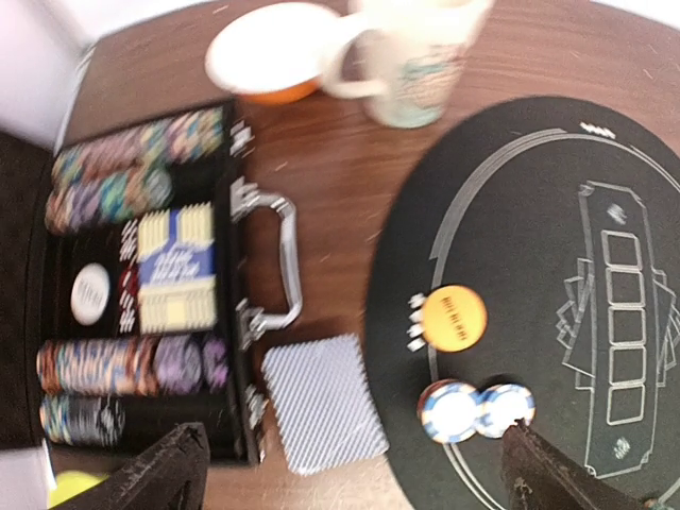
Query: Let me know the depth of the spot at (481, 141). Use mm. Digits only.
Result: 296
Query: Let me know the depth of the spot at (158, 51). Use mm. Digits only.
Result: 340
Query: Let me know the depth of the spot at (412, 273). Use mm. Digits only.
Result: 269
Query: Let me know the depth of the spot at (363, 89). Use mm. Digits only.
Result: 243
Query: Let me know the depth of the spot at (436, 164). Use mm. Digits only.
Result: 291
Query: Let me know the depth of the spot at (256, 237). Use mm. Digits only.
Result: 280
